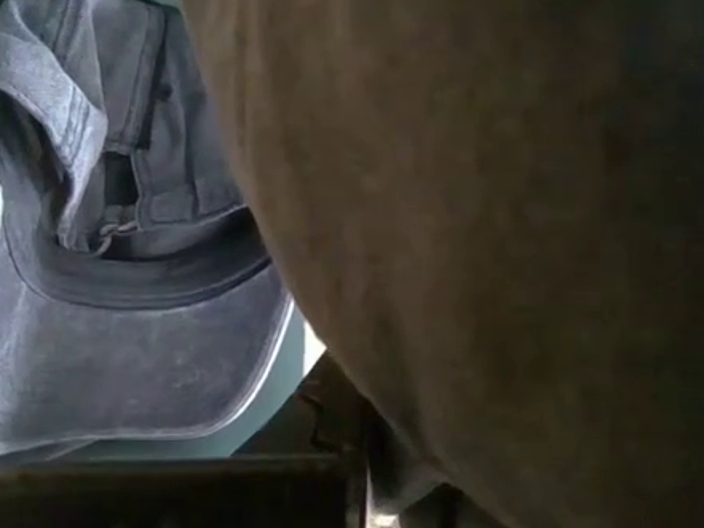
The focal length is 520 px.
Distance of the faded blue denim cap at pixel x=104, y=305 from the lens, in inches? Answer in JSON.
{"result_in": 10.2}
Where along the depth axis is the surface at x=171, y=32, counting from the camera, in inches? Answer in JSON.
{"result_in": 10.7}
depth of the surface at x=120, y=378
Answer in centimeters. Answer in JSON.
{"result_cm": 27.4}
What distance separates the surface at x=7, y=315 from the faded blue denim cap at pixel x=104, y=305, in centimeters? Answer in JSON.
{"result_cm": 5.5}
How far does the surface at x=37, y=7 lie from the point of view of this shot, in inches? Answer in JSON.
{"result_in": 8.1}
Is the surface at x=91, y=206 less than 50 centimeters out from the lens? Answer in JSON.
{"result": true}
